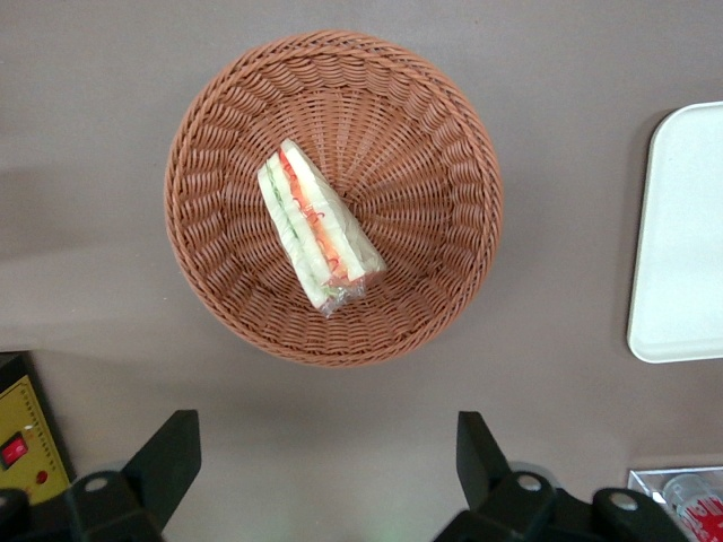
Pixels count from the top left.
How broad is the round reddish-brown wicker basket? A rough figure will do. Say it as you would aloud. Eleven inches
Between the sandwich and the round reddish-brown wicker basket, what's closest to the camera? The sandwich
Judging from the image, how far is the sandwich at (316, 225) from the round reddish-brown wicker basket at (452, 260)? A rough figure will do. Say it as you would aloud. Six inches
